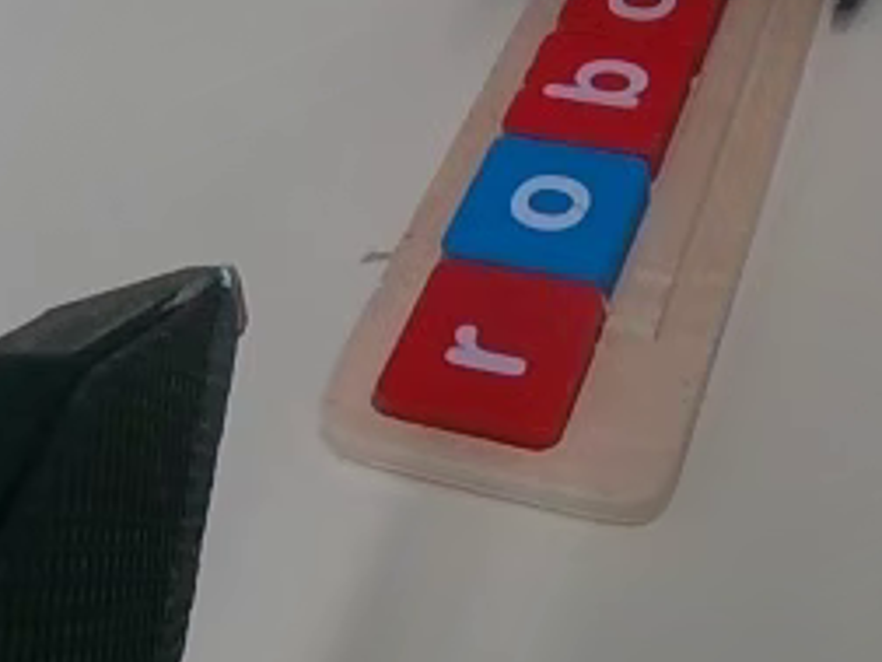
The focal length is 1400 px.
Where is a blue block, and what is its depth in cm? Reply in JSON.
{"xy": [551, 208], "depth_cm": 25.0}
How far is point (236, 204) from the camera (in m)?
0.268
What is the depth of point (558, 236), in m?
0.245
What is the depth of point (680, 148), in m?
0.263
